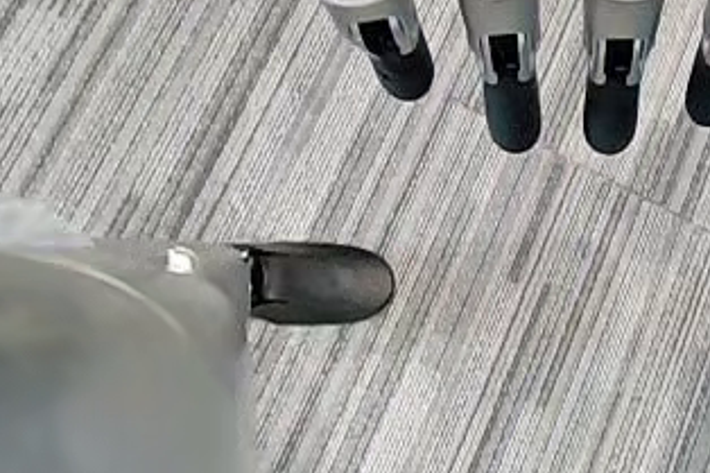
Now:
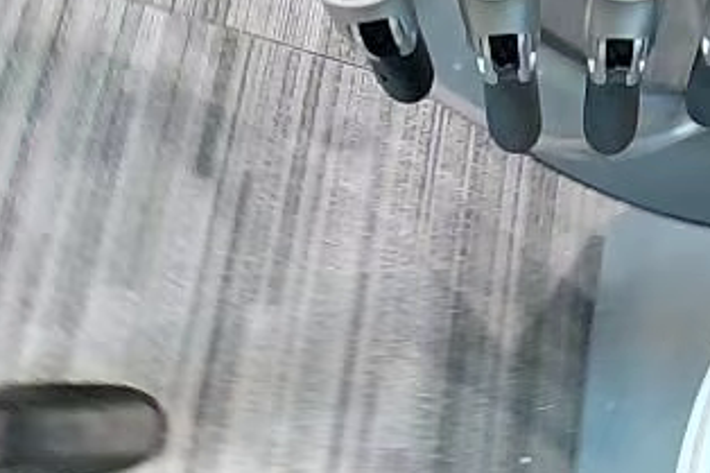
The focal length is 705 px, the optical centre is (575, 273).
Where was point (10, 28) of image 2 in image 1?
[394, 122]
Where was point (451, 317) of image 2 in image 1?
[680, 447]
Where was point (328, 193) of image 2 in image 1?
[606, 313]
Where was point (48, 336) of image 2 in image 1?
[365, 394]
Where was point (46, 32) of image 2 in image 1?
[420, 131]
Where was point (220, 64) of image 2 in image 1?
[546, 182]
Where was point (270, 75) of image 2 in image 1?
[583, 199]
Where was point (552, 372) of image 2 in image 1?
out of view
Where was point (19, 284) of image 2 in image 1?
[354, 344]
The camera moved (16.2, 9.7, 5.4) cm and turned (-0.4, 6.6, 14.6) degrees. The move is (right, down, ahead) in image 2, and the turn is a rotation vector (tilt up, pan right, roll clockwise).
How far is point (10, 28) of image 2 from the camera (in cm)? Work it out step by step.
Same point in image 1: (394, 122)
Lens distortion: small
Corrected for the turn = (394, 122) rotated by (0.4, -6.6, -14.6) degrees = (270, 174)
Disparity in x = 270 - 10 = 260 px
Pixels from centre = 270 - 575 = -305 px
Depth = (focal length * move right - pixels from centre * move ahead) / disparity = (705 * 16.2 - (-305) * 5.4) / 260 = (11421 - (-1647)) / 260 = 13068 / 260 = 50.3 cm
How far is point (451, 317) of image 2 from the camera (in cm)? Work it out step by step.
Same point in image 1: (680, 447)
Lens distortion: small
Corrected for the turn = (680, 447) rotated by (0.4, -6.6, -14.6) degrees = (638, 418)
Disparity in x = 638 - 451 = 187 px
Pixels from centre = 638 - 575 = 63 px
Depth = (focal length * move right - pixels from centre * move ahead) / disparity = (705 * 16.2 - 63 * 5.4) / 187 = (11421 - 340.2) / 187 = 11080.8 / 187 = 59.3 cm
